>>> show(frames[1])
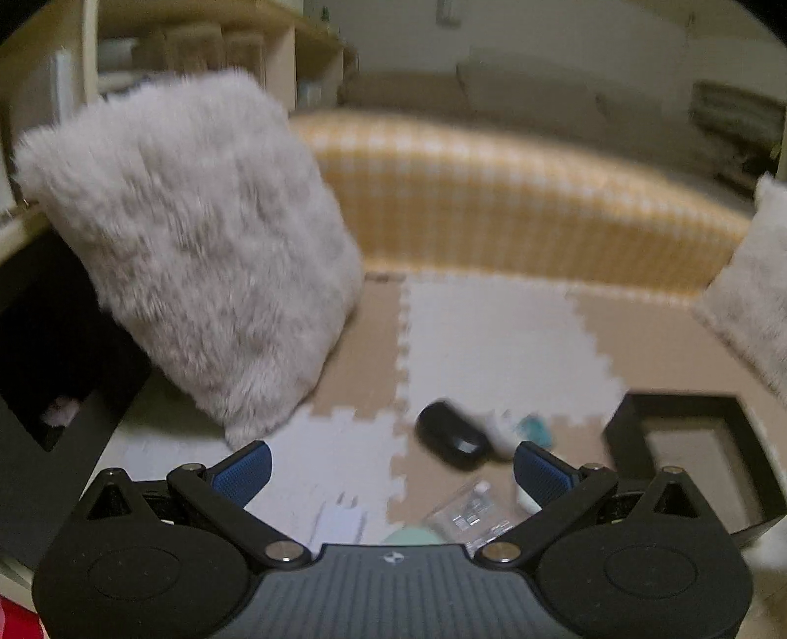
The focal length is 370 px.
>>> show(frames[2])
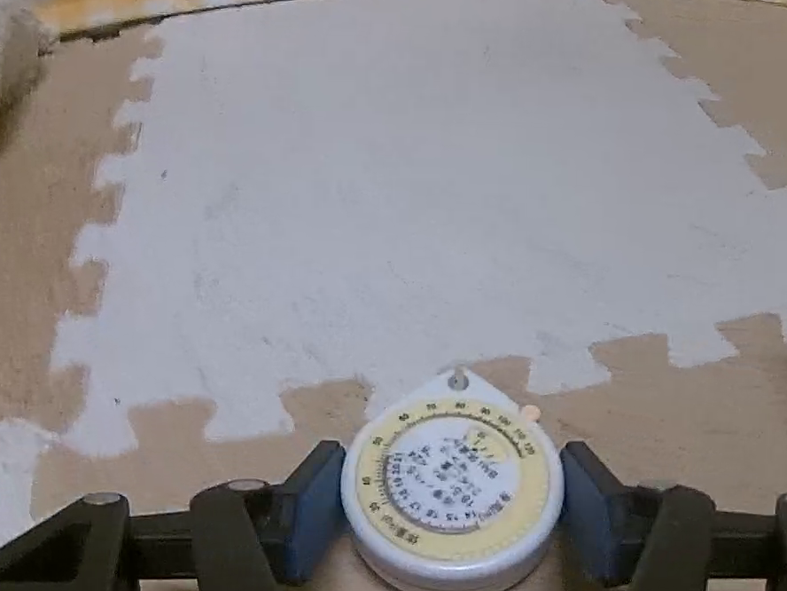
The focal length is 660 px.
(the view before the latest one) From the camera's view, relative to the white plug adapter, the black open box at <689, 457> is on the right.
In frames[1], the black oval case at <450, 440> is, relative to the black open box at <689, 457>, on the left.
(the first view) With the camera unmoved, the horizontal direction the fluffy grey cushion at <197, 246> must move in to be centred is right.
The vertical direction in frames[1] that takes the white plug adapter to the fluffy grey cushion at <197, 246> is up.
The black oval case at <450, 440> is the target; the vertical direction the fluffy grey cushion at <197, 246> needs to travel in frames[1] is down.
